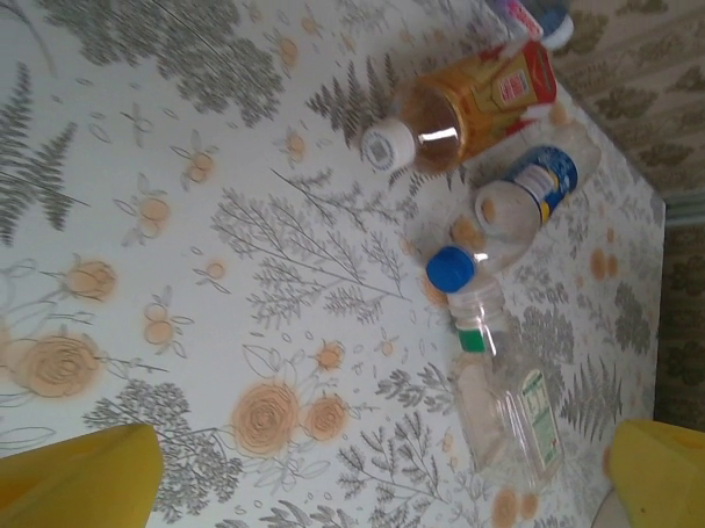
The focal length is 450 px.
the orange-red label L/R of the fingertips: right
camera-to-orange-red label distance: 30 cm
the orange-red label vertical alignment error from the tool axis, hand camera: up by 5 cm
